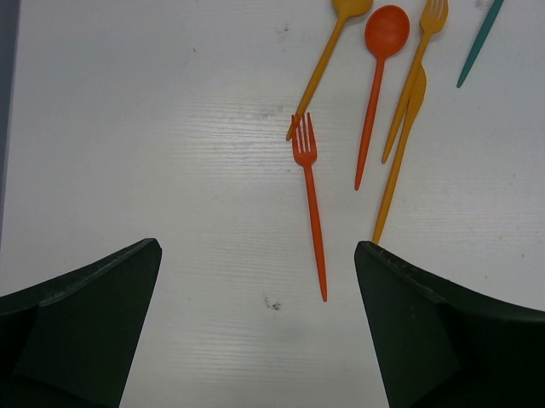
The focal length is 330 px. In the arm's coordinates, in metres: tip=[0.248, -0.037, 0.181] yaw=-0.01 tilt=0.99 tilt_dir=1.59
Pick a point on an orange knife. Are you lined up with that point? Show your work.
Orange knife: pixel (395, 170)
Going straight down, the gripper lands at: (270, 246)
Error right in the picture: about 0.117 m
Error up in the picture: about 0.071 m
Picture right, in the arm's axes = (cos(yaw), sin(yaw)) = (cos(-0.01), sin(-0.01)) = (1.000, -0.010)
Picture up, in the arm's axes = (-sin(yaw), cos(yaw)) = (0.010, 1.000)
Move = error right * picture right + error up * picture up = 0.117 * (1.000, -0.010) + 0.071 * (0.010, 1.000) = (0.118, 0.070) m
New position = tip + move = (0.248, -0.037) + (0.118, 0.070) = (0.366, 0.033) m
Length of the move = sqrt(0.118^2 + 0.070^2) = 0.137 m
Lined up (within 0.02 m)? 0.137 >= 0.02, so no
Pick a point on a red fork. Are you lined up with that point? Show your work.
Red fork: pixel (311, 205)
Going straight down, the gripper lands at: (270, 246)
Error right in the picture: about 0.038 m
Error up in the picture: about 0.038 m
Picture right, in the arm's axes = (cos(yaw), sin(yaw)) = (cos(-0.01), sin(-0.01)) = (1.000, -0.010)
Picture up, in the arm's axes = (-sin(yaw), cos(yaw)) = (0.010, 1.000)
Move = error right * picture right + error up * picture up = 0.038 * (1.000, -0.010) + 0.038 * (0.010, 1.000) = (0.038, 0.038) m
New position = tip + move = (0.248, -0.037) + (0.038, 0.038) = (0.286, 0.001) m
Length of the move = sqrt(0.038^2 + 0.038^2) = 0.054 m
Lined up (within 0.02 m)? 0.054 >= 0.02, so no
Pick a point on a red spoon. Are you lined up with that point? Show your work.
Red spoon: pixel (383, 38)
Going straight down, the gripper lands at: (270, 246)
Error right in the picture: about 0.106 m
Error up in the picture: about 0.195 m
Picture right, in the arm's axes = (cos(yaw), sin(yaw)) = (cos(-0.01), sin(-0.01)) = (1.000, -0.010)
Picture up, in the arm's axes = (-sin(yaw), cos(yaw)) = (0.010, 1.000)
Move = error right * picture right + error up * picture up = 0.106 * (1.000, -0.010) + 0.195 * (0.010, 1.000) = (0.108, 0.194) m
New position = tip + move = (0.248, -0.037) + (0.108, 0.194) = (0.356, 0.157) m
Length of the move = sqrt(0.108^2 + 0.194^2) = 0.222 m
Lined up (within 0.02 m)? 0.222 >= 0.02, so no
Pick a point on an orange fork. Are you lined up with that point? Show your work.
Orange fork: pixel (423, 43)
Going straight down, the gripper lands at: (270, 246)
Error right in the picture: about 0.145 m
Error up in the picture: about 0.192 m
Picture right, in the arm's axes = (cos(yaw), sin(yaw)) = (cos(-0.01), sin(-0.01)) = (1.000, -0.010)
Picture up, in the arm's axes = (-sin(yaw), cos(yaw)) = (0.010, 1.000)
Move = error right * picture right + error up * picture up = 0.145 * (1.000, -0.010) + 0.192 * (0.010, 1.000) = (0.147, 0.191) m
New position = tip + move = (0.248, -0.037) + (0.147, 0.191) = (0.395, 0.154) m
Length of the move = sqrt(0.147^2 + 0.191^2) = 0.241 m
Lined up (within 0.02 m)? 0.241 >= 0.02, so no
